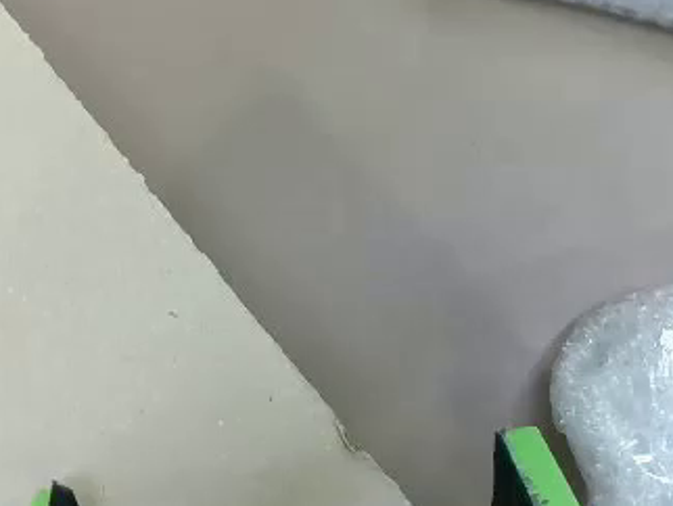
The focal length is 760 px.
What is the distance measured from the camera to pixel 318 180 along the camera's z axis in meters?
0.25

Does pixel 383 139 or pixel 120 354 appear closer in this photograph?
pixel 120 354

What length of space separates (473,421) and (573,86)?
0.388 ft

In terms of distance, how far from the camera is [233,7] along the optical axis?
0.26 meters

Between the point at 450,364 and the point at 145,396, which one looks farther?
the point at 450,364

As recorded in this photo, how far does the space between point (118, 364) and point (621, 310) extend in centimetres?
14.3

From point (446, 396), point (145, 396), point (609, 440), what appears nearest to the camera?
point (145, 396)

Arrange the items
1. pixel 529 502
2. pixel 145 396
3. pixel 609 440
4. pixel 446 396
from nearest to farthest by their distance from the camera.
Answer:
pixel 529 502
pixel 145 396
pixel 609 440
pixel 446 396

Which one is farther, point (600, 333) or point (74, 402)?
point (600, 333)

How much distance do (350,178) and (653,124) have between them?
10.9 cm

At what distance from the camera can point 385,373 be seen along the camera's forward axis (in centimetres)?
24.5

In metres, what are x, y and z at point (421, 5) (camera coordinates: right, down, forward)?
(0.032, -0.087, 0.258)

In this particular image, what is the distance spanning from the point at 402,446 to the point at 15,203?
15.1 cm

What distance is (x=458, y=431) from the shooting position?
242 millimetres

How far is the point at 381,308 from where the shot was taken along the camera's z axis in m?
0.25

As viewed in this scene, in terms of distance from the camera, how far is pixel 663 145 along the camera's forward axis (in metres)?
0.25

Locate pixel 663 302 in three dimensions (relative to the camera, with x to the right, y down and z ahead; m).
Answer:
(0.092, 0.014, 0.199)

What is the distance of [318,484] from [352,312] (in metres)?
0.12

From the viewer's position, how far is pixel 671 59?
251 mm

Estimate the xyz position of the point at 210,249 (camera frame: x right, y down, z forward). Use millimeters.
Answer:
(-43, -1, 254)

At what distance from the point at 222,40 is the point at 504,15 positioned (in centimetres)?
10.1

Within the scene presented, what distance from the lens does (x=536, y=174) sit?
25.0 centimetres

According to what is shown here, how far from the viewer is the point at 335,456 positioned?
13.3 centimetres
